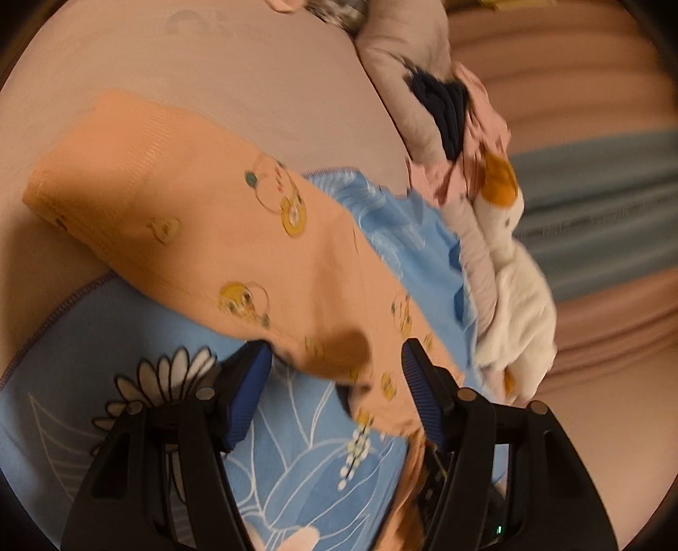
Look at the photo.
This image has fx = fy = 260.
Find the orange garment. Give the pixel, then the depth in metres.
=> 178,203, 0.097 m
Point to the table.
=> Not in view.
Distance of point 305,158 from the lens?
=> Around 0.185 m.
What's the distance to point 275,321 from the camera position?
=> Around 0.127 m.
Of the blue floral blanket seen at 296,457 and point 144,346, is the latter farther from the camera?
=> No.
